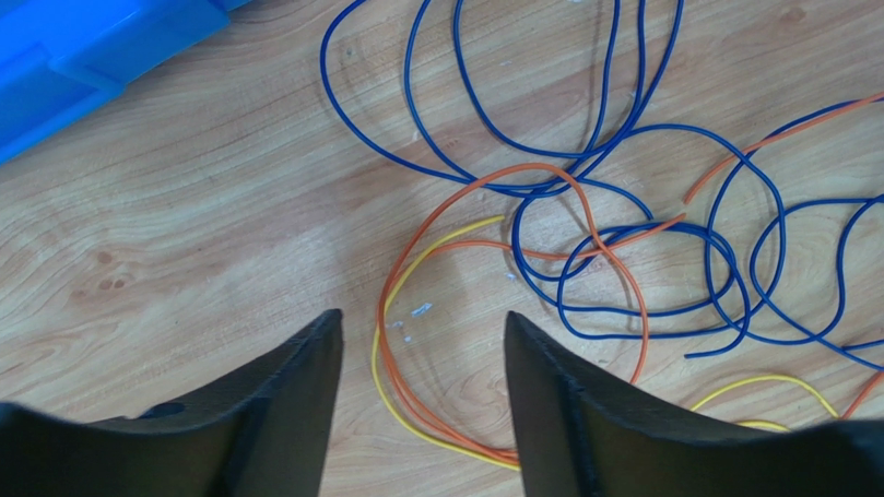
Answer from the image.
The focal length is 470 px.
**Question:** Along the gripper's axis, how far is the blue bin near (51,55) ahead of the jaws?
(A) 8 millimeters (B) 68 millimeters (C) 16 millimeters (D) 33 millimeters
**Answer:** D

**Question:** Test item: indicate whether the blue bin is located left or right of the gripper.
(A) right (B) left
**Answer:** B

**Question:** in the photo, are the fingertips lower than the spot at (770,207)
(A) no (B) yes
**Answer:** B

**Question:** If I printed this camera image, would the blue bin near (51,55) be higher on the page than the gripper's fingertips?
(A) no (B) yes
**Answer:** B

